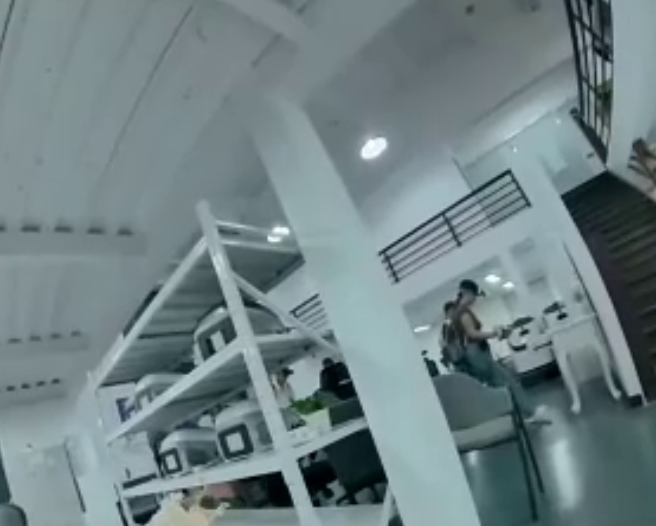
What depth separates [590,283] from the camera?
268.1 centimetres

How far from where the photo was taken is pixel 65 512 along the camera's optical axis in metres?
3.23

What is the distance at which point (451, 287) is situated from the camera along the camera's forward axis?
6.90 m

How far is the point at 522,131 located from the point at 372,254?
6.56 m

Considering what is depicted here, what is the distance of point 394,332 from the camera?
144.4cm

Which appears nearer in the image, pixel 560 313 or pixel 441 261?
pixel 560 313

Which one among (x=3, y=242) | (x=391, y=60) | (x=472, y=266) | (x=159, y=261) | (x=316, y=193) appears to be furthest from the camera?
(x=472, y=266)

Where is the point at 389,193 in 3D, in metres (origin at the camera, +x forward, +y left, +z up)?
(7.664, -1.259, 1.443)

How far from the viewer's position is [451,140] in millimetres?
7312

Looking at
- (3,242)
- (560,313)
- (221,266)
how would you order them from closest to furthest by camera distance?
(221,266) < (3,242) < (560,313)

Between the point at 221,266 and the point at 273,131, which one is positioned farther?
the point at 273,131

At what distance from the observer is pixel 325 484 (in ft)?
6.92

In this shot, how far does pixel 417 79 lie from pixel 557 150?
2.80m

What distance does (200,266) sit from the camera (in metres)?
1.43

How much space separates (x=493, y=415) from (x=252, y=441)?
3.643ft

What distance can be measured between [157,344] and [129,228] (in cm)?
106.3

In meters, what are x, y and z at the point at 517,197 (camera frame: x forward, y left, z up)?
(6.295, -3.297, 1.244)

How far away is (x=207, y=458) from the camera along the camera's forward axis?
1.65 metres

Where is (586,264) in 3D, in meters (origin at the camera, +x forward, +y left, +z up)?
(2.668, -2.036, 0.094)

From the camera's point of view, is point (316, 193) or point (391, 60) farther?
point (391, 60)

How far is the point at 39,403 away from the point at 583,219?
8643mm

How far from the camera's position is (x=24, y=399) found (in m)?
3.78

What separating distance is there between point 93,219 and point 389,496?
2526 mm
